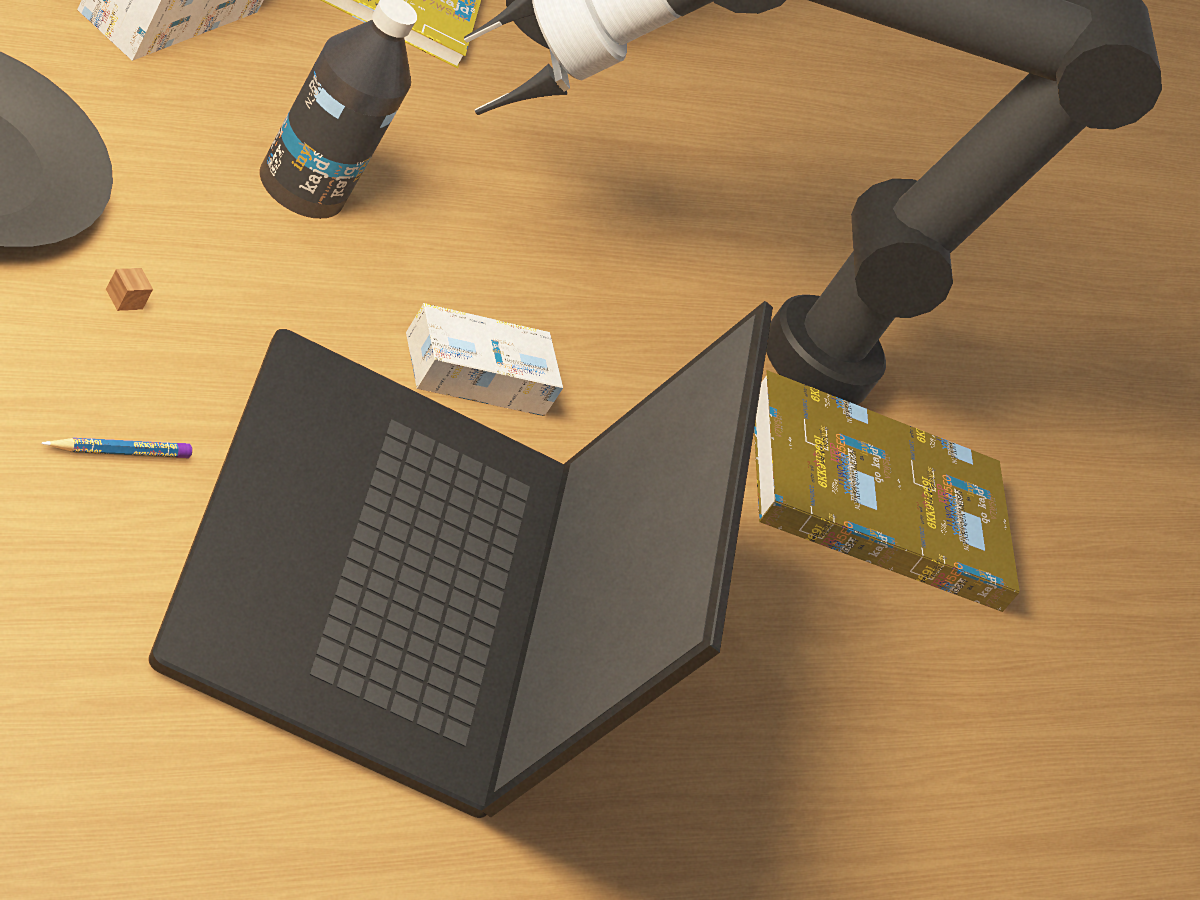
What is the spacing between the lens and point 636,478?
1.890 meters

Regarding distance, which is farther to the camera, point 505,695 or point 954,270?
point 954,270

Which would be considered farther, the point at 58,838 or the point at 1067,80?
the point at 1067,80

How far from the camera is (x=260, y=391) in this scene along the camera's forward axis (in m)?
1.918

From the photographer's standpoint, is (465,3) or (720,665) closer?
(720,665)

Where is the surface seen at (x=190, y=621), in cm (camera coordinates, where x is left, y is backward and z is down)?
(25.8, -174.3, 10.8)

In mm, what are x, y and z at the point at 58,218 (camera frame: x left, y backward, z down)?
(379, -1938, -162)

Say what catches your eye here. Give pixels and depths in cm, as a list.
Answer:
- cube [129, 289]: 191.2 cm
- book [883, 492]: 215.8 cm

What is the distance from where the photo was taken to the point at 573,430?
2.070 m

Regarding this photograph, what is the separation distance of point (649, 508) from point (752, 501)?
0.288 m

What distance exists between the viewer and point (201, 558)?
5.853 feet

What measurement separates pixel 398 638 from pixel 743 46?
93.9cm

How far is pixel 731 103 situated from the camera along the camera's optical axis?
8.171 ft

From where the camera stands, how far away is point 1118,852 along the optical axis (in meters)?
2.037

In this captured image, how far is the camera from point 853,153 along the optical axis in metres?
2.532

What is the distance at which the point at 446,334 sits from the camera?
2.022m

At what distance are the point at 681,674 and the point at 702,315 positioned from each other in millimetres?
643

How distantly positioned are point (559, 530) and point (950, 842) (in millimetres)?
354
